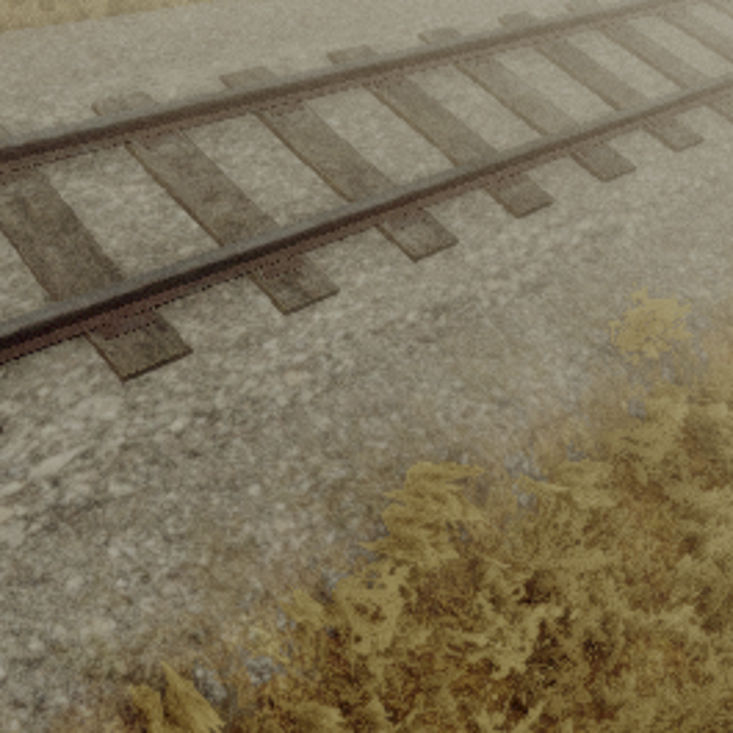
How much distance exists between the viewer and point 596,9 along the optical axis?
9116mm

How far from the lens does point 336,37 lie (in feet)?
27.4

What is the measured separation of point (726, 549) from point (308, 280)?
3252 millimetres

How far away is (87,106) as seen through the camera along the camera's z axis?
6.95m

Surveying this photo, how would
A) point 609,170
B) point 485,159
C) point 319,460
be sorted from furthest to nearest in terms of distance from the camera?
point 609,170 > point 485,159 > point 319,460

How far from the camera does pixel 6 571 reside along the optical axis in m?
4.59

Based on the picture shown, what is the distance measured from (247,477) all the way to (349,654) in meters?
1.12

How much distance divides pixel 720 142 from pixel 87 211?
573 centimetres

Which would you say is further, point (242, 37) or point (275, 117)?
point (242, 37)

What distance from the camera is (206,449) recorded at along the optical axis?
5188mm

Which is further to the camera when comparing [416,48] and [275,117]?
[416,48]

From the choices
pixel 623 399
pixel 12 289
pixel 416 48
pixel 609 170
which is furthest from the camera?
pixel 416 48

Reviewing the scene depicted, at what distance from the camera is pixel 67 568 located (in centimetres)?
463

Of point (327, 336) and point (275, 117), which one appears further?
point (275, 117)

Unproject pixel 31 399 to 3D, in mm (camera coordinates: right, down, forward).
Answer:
(-1763, 173, 5102)

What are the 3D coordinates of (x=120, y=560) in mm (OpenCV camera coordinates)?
(-1198, 968, 4693)

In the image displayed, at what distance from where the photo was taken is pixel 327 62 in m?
7.94

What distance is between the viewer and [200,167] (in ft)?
21.6

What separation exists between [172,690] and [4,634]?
803 mm

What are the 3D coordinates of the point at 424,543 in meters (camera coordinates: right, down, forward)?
(0.34, 0.96, 4.85)

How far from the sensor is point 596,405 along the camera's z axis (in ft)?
19.6

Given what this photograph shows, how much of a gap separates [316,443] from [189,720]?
5.53 ft

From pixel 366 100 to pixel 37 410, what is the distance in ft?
13.1
